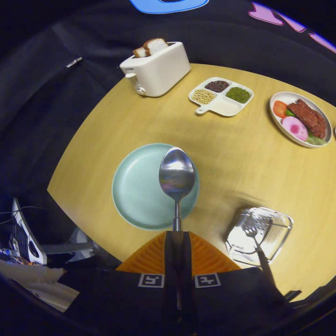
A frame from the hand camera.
> Distance from the round table located at (250,163) to the pale green plate located at (136,191), in inches? Roughly is fine. Say it as you would aloud.
Ten inches.
> Camera-to-metal spoon located at (176,177) range, in inches? Roughly is fine. Say it as you would aloud.
Six inches.
> Check: the white toaster located at (156,69) nearer than 5 inches to camera?
Nope.
